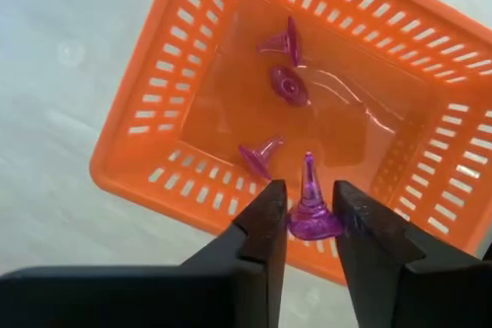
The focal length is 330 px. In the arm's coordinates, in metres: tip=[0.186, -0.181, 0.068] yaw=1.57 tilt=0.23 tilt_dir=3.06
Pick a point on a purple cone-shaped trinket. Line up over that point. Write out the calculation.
Purple cone-shaped trinket: at (312, 215)
Where the gripper would land: (317, 199)
Error right in the image ~ -0.003 m
Error up in the image ~ -0.002 m
Image right, in the arm's axes = (cos(yaw), sin(yaw)) = (cos(1.57), sin(1.57)) = (0.001, 1.000)
Image up, in the arm's axes = (-sin(yaw), cos(yaw)) = (-1.000, 0.001)
Move = error right * image right + error up * image up = -0.003 * (0.001, 1.000) + (-0.002) * (-1.000, 0.001) = (0.002, -0.003) m
Target = tip + move = (0.186, -0.181) + (0.002, -0.003) = (0.188, -0.184) m
Length of the move = sqrt(0.002**2 + (-0.003)**2) = 0.004 m
Lined up already (within 0.02 m)? 0.004 < 0.02, so yes
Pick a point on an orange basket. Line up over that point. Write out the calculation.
Orange basket: at (146, 115)
Where the gripper would land: (317, 199)
Error right in the image ~ -0.067 m
Error up in the image ~ 0.026 m
Image right, in the arm's axes = (cos(yaw), sin(yaw)) = (cos(1.57), sin(1.57)) = (0.001, 1.000)
Image up, in the arm's axes = (-sin(yaw), cos(yaw)) = (-1.000, 0.001)
Move = error right * image right + error up * image up = -0.067 * (0.001, 1.000) + 0.026 * (-1.000, 0.001) = (-0.026, -0.067) m
Target = tip + move = (0.186, -0.181) + (-0.026, -0.067) = (0.160, -0.248) m
Length of the move = sqrt((-0.026)**2 + (-0.067)**2) = 0.072 m
Lined up already (within 0.02 m)? 0.072 >= 0.02, so no
